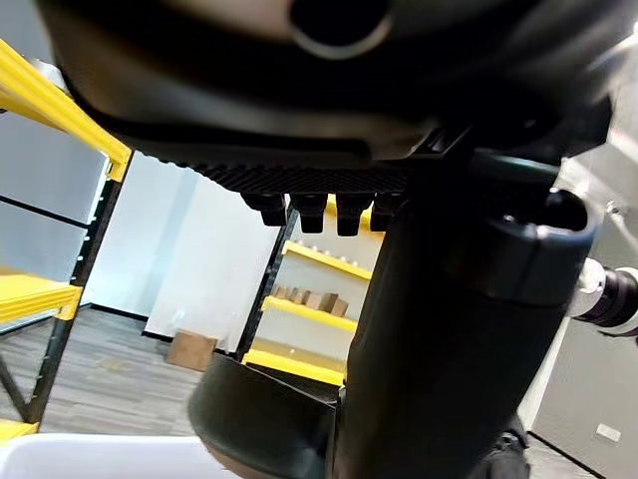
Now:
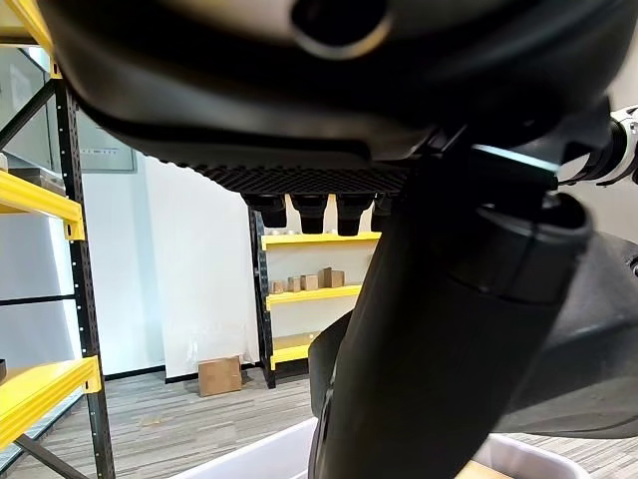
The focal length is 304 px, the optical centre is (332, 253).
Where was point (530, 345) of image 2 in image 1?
on the gripper
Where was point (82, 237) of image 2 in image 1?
[118, 179]
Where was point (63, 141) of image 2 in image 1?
hidden
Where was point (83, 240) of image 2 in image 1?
[118, 182]
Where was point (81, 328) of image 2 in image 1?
[80, 257]
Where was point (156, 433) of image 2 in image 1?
[108, 379]
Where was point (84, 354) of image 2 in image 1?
[71, 281]
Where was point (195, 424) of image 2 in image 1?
[146, 387]
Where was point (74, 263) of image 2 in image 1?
[101, 198]
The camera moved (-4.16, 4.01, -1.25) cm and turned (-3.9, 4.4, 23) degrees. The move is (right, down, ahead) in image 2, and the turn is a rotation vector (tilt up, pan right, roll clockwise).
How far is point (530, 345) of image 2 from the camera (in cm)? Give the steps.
In image 1: it moves with the camera, so can't triangulate
Depth: about 7.3 cm
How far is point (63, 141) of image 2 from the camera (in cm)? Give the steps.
In image 1: hidden, so can't triangulate
Depth: about 84.4 cm
